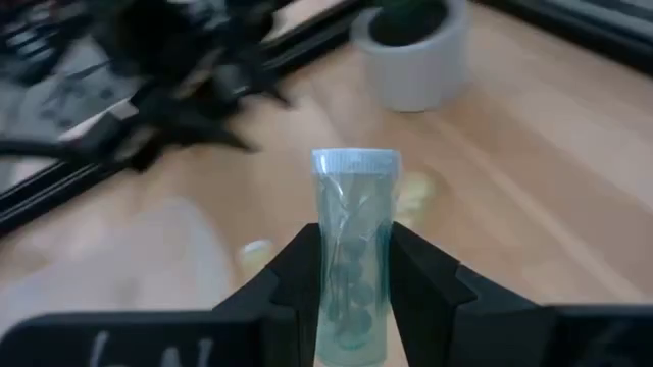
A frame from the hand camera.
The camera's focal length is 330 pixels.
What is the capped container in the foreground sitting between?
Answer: The two black gripper fingers.
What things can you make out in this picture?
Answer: A clear capped bottle, black gripper fingers, a white pot, a black robotic-looking device, black rails and a wooden surface.
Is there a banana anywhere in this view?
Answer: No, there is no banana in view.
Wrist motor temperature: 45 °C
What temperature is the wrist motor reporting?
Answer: 45 °C
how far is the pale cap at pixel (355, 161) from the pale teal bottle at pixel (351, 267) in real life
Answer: 1.2 inches
